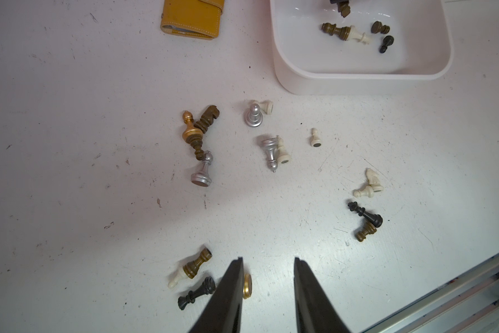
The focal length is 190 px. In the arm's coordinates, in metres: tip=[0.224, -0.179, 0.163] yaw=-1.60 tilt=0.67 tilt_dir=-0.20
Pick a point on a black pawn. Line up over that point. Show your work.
Black pawn: pixel (386, 43)
Where the gripper would land: (251, 230)
Error right in the image: about 0.213 m
Error up in the image: about 0.268 m
Image right, in the arm's axes = (cos(yaw), sin(yaw)) = (cos(-1.60), sin(-1.60)) = (-0.029, -1.000)
Image up, in the arm's axes = (-sin(yaw), cos(yaw)) = (1.000, -0.029)
Move = error right * image right + error up * image up = 0.213 * (-0.029, -1.000) + 0.268 * (1.000, -0.029) = (0.262, -0.221) m
Target = tip + move = (0.224, -0.179) + (0.262, -0.221) = (0.486, -0.400) m
Length of the move = sqrt(0.262^2 + (-0.221)^2) = 0.343 m
Lined up before moving (within 0.02 m)? 0.343 >= 0.02, so no
